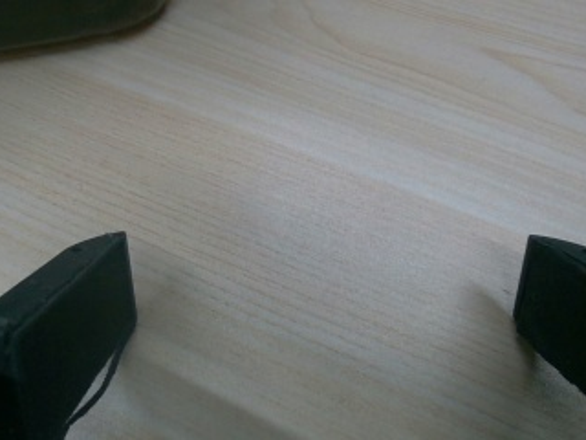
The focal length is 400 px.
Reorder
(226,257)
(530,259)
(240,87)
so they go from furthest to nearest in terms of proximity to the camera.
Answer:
(240,87), (226,257), (530,259)

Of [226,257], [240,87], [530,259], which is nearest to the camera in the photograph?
[530,259]

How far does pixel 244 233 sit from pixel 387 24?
100 mm

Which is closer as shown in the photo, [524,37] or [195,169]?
[195,169]

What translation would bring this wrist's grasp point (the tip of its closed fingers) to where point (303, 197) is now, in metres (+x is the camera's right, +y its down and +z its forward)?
(-0.005, -0.013, 0.001)

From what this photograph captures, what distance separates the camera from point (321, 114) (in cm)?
12.8

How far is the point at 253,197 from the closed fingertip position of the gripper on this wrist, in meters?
0.023

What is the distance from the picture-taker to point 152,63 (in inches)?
5.42

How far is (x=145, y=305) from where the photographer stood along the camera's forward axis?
0.099m

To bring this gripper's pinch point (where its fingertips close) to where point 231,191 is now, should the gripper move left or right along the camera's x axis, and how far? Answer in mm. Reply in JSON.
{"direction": "left", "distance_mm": 25}

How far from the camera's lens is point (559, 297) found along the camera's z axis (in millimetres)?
74

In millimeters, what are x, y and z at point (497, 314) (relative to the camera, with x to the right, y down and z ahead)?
(51, 24, 99)

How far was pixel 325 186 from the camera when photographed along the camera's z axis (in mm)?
116

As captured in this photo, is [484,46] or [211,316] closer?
[211,316]

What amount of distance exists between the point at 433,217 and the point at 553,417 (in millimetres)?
54

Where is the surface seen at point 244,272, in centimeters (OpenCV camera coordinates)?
(-1.3, 1.4, 10.3)

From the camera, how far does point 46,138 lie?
0.400 ft

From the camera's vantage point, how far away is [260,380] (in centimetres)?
9.1

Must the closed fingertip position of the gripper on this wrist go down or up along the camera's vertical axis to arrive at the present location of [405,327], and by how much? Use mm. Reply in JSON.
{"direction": "down", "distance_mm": 20}

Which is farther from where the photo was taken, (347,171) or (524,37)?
(524,37)

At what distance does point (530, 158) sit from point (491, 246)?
0.035m

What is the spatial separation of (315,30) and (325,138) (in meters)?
0.051

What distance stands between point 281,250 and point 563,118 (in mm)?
103

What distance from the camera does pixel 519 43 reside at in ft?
0.479

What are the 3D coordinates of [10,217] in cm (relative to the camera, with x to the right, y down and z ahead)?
(-7.9, -0.1, 10.9)

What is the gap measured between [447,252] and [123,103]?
0.110 meters

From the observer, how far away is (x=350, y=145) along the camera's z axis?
122 millimetres
